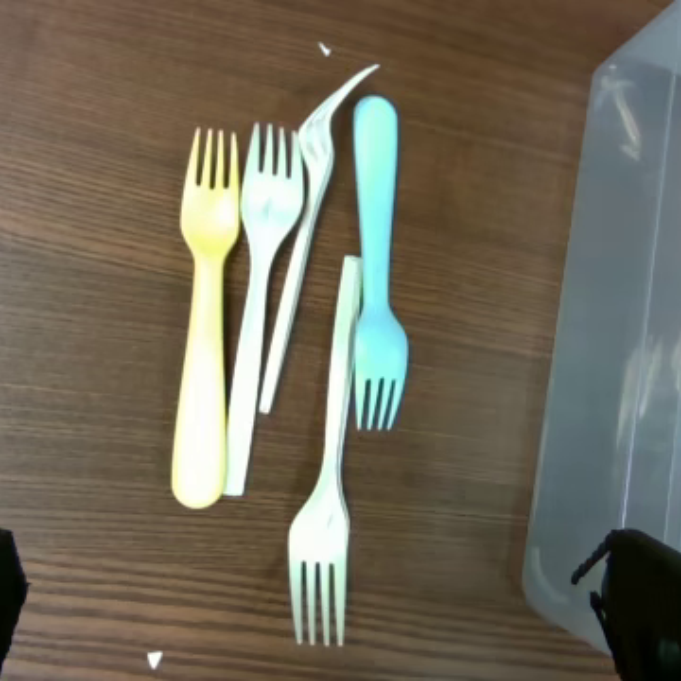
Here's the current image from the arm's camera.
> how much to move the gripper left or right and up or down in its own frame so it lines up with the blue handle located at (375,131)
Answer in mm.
29 to the right and 34 up
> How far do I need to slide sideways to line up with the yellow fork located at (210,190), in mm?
45 to the left
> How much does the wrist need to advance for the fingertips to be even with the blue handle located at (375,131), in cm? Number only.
23.5
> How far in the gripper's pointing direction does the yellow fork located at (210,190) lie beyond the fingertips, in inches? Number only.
7.9
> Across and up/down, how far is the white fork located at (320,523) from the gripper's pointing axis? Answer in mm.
3 to the right and 113 down
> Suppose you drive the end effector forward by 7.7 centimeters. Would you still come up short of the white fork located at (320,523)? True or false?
true
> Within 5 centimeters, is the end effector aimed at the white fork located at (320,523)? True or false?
false
